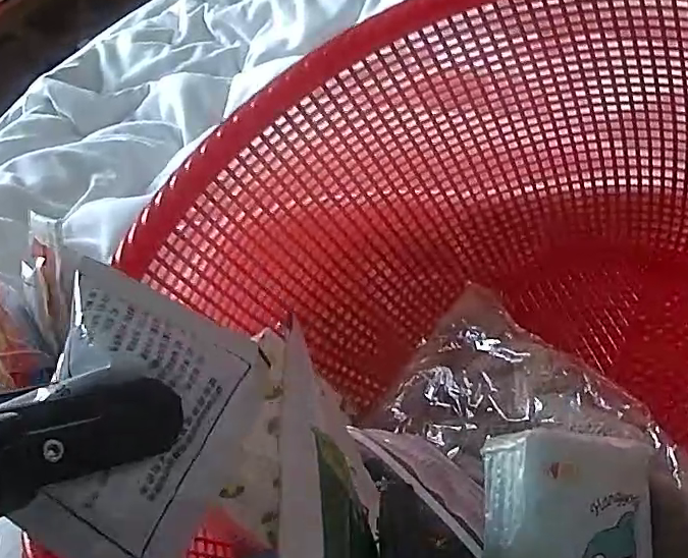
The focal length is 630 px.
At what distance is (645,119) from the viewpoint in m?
0.24

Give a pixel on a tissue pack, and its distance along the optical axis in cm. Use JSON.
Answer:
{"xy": [570, 529], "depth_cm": 13.2}

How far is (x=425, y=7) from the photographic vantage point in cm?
24.7

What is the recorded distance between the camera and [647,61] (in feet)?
0.74

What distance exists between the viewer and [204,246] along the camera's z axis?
0.838ft

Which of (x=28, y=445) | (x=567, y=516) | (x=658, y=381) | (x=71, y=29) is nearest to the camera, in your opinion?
(x=28, y=445)

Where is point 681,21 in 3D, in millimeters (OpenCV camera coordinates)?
(130, -104, 205)

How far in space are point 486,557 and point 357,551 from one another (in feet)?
0.19

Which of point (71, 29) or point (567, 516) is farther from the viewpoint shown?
point (71, 29)

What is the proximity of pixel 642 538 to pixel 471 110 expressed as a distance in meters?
0.19

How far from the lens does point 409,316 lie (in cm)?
28.8

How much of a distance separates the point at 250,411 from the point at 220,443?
12mm

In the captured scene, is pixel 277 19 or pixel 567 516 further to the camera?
pixel 277 19

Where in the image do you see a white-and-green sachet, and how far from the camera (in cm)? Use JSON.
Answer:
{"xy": [320, 519], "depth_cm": 9.1}

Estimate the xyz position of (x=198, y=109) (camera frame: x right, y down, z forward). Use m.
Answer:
(-0.164, -0.193, 0.680)

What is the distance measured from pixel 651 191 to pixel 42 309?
313mm

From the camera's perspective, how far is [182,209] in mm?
250

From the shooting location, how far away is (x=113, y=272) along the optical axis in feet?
0.53

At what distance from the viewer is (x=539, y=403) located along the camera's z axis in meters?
0.20
